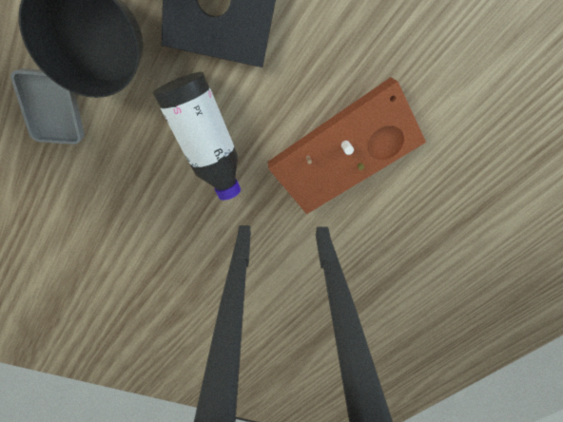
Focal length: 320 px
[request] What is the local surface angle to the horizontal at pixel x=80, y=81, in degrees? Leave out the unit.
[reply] 80
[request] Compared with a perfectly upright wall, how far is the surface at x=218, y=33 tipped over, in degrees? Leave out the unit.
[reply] 90
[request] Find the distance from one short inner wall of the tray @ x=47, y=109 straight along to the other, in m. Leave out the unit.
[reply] 0.071
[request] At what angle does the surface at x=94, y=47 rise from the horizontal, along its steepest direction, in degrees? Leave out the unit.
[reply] 0
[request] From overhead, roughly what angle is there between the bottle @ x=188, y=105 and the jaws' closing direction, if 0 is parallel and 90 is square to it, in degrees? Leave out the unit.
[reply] 71
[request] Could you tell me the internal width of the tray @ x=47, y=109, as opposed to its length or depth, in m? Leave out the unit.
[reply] 0.048
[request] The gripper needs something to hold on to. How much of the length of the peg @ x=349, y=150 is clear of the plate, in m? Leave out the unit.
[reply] 0.016
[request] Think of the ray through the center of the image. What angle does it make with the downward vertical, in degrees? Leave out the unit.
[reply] 36
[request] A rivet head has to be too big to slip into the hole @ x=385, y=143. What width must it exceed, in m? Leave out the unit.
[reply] 0.044
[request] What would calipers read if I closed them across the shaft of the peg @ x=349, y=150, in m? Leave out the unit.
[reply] 0.010
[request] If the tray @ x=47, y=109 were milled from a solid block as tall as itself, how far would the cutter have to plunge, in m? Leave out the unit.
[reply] 0.008
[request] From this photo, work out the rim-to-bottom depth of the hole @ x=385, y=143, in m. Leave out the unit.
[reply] 0.007
